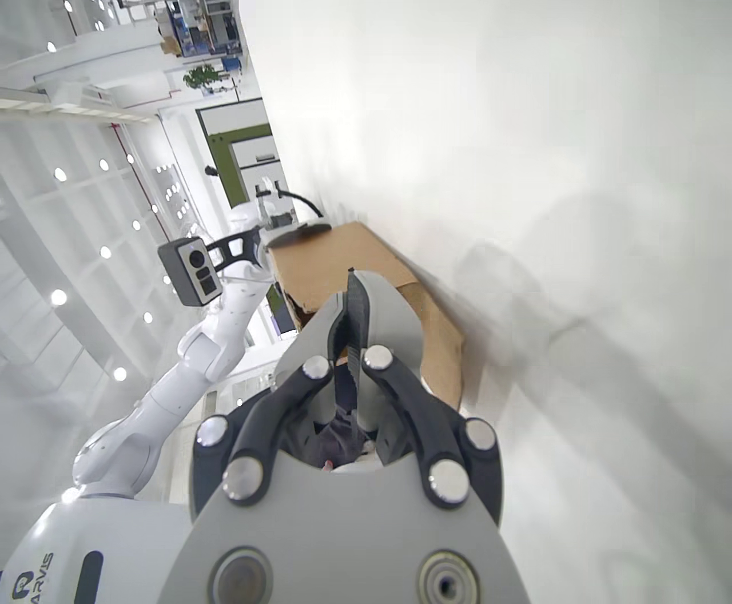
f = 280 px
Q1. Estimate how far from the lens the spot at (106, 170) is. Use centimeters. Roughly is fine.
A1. 469 centimeters

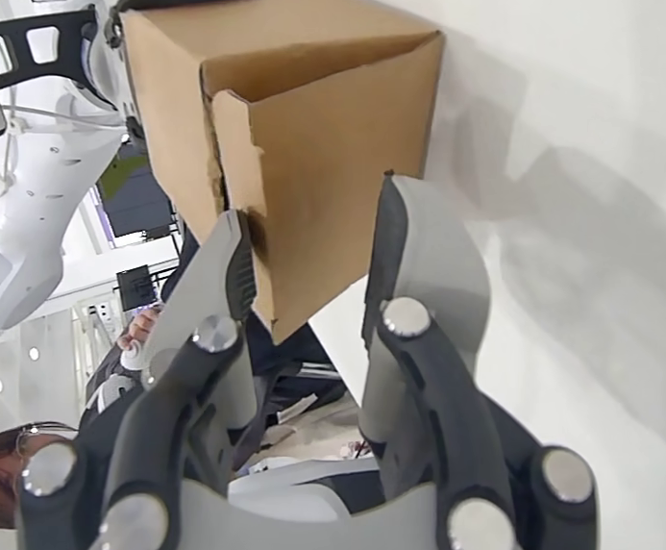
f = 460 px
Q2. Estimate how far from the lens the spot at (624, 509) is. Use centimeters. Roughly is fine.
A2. 14 centimeters

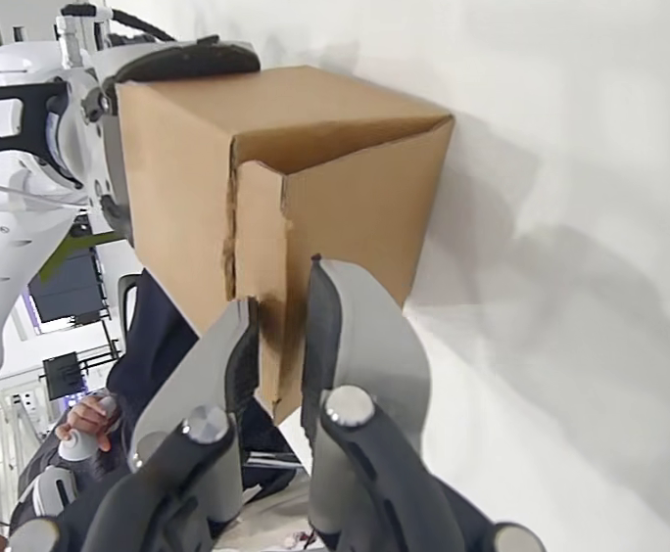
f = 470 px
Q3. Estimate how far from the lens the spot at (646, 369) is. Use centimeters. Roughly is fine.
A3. 12 centimeters

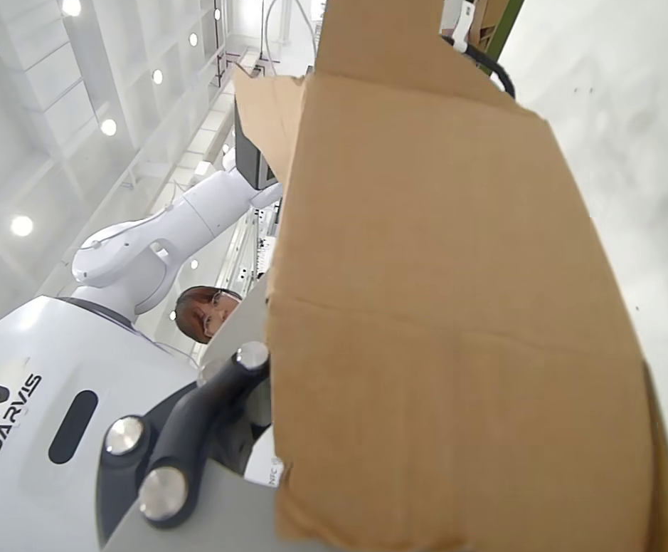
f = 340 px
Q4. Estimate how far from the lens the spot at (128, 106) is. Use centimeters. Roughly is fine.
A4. 437 centimeters

